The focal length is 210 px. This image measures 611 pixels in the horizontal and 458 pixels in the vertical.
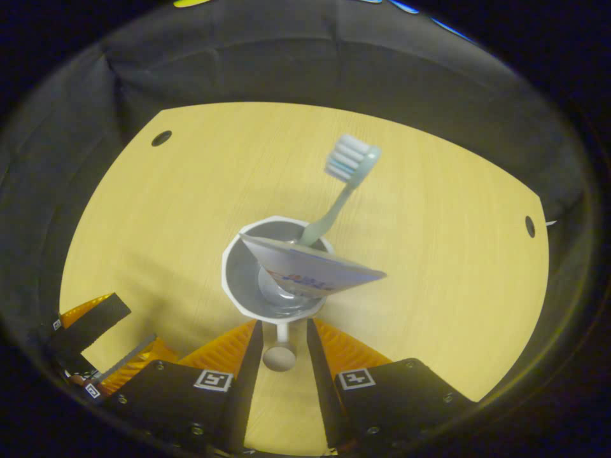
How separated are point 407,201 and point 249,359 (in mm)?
290

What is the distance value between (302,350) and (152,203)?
32.6 centimetres

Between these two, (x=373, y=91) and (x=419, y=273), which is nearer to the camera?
(x=419, y=273)

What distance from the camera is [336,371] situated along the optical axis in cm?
7.5

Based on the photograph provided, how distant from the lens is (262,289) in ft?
0.68

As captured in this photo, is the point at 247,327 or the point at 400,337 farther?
the point at 400,337

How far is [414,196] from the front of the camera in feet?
0.91

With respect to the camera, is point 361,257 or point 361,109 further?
point 361,109

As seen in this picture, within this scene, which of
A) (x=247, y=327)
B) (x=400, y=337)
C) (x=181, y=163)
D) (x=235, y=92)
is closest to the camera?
(x=247, y=327)

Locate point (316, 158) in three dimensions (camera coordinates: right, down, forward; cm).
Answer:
(1.9, -12.3, 29.9)

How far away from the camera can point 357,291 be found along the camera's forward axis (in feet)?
0.75

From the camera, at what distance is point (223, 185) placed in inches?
10.96

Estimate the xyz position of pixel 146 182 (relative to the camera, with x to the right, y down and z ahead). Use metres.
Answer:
(-0.280, -0.099, 0.272)

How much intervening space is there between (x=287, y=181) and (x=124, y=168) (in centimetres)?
36.7

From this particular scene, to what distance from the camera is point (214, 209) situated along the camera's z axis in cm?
26.4

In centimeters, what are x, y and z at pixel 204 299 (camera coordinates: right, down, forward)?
(-12.5, 10.1, 21.9)

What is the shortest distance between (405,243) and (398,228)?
2.5 cm

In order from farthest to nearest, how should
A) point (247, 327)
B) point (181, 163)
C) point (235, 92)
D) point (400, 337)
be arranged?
point (235, 92), point (181, 163), point (400, 337), point (247, 327)

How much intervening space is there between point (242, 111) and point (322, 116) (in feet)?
0.55

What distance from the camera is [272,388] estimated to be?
17.6 centimetres

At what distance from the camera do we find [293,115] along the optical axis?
34.0 cm

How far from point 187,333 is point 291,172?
295 millimetres

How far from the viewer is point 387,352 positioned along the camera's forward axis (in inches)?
7.77
